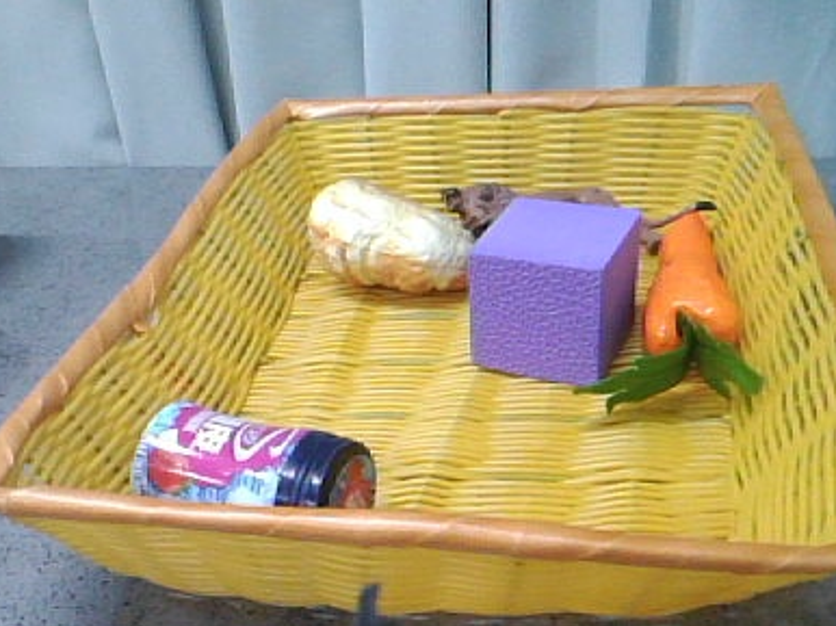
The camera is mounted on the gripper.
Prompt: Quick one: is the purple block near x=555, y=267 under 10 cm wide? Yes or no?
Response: Yes

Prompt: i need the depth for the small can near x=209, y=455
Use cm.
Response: 37.1

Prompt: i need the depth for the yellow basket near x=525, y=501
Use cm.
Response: 40.9

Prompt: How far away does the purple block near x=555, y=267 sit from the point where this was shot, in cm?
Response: 44.6

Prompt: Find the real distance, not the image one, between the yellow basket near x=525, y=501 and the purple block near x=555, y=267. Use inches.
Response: 4.1

